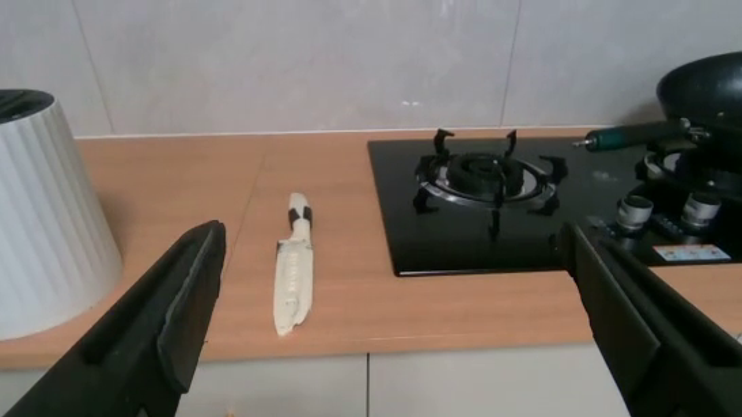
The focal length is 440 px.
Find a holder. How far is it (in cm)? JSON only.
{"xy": [4, 204], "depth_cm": 36.5}
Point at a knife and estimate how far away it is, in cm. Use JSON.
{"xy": [292, 264], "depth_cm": 46.7}
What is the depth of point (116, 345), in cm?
8.3
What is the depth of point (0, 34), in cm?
77.4
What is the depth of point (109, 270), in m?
0.469
